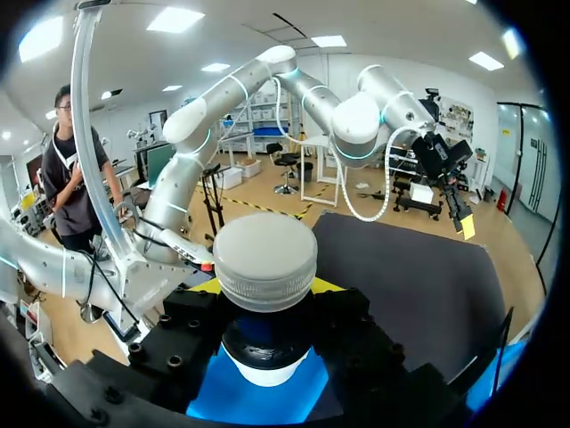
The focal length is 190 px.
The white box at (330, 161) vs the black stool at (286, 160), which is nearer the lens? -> the black stool
